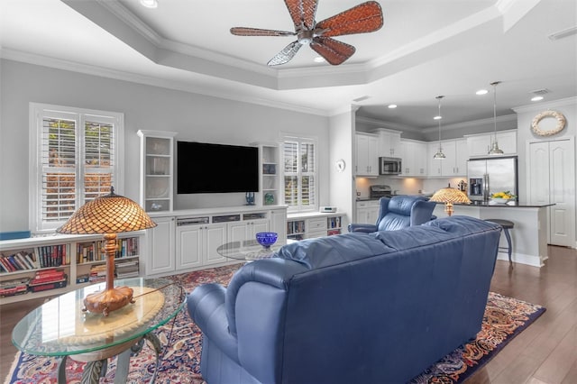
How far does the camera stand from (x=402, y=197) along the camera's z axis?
4215mm

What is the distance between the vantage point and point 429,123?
7672mm

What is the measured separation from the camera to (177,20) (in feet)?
10.6

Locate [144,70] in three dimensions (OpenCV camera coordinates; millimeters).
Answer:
(-1986, -1675, 3938)

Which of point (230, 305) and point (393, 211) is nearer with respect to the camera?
point (230, 305)

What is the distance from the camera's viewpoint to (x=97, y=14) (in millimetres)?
2830

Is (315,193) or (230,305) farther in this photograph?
(315,193)

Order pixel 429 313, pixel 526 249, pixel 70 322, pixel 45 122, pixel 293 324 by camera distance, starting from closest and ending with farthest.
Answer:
pixel 293 324 < pixel 70 322 < pixel 429 313 < pixel 45 122 < pixel 526 249

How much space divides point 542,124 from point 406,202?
160 inches

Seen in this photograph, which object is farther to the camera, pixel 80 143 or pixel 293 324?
pixel 80 143

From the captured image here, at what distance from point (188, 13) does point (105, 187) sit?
249cm

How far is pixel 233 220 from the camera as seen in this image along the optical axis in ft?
14.6

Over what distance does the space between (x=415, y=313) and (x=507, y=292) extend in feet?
8.46

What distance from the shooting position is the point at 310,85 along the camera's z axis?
469 cm

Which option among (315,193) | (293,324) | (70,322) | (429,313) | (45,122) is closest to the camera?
(293,324)

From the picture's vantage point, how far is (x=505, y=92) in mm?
5008

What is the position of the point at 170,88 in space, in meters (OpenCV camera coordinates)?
(-1.82, -1.59, 4.40)

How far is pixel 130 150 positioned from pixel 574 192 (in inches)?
305

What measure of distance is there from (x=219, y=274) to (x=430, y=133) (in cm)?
734

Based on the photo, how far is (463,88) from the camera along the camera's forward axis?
15.8ft

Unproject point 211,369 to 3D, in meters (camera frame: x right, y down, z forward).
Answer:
(-0.45, 1.03, 1.66)

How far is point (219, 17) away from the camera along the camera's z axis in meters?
3.19

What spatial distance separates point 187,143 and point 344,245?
371 cm
